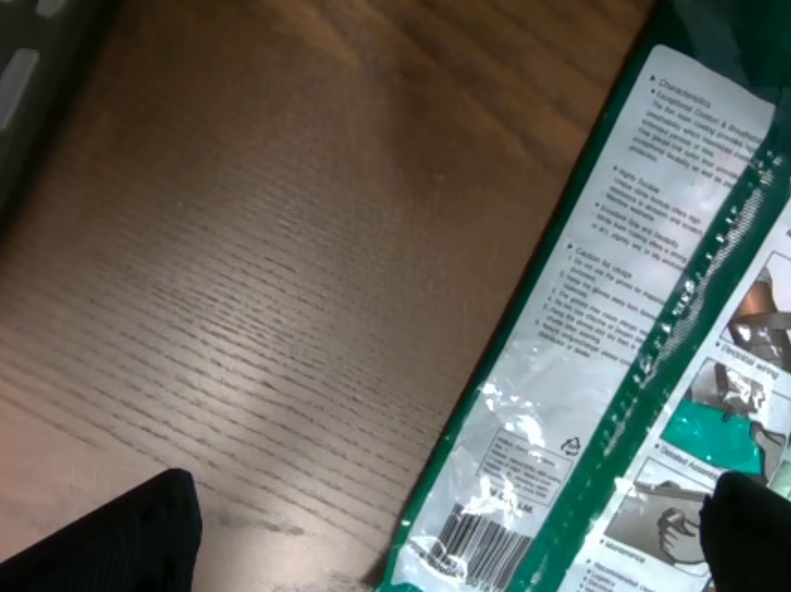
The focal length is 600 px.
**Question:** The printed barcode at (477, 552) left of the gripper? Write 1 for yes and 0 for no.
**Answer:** 0

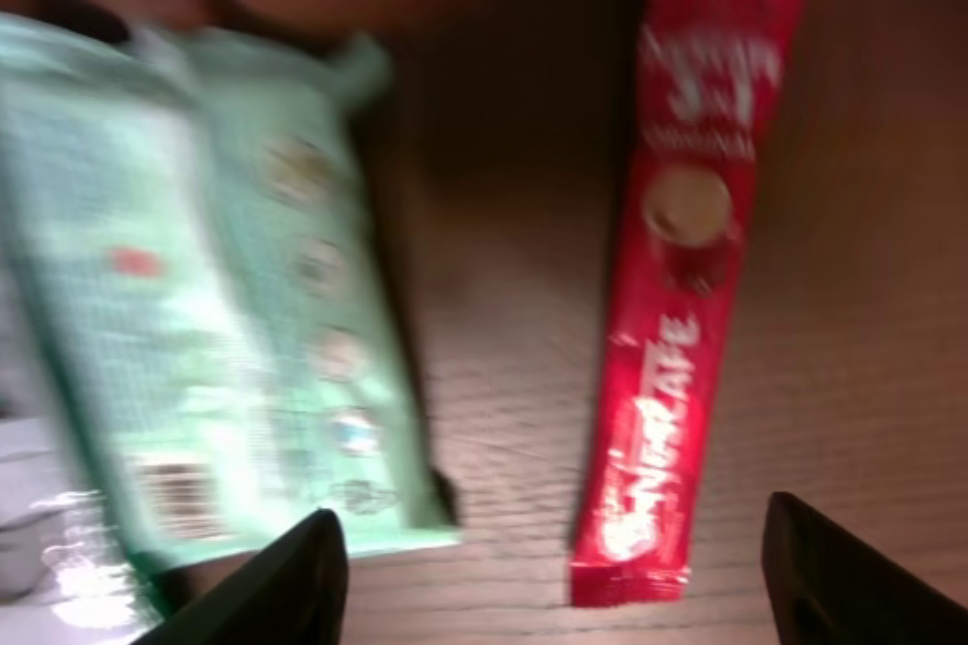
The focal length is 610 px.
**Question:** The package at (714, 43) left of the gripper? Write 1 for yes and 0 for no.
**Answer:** 0

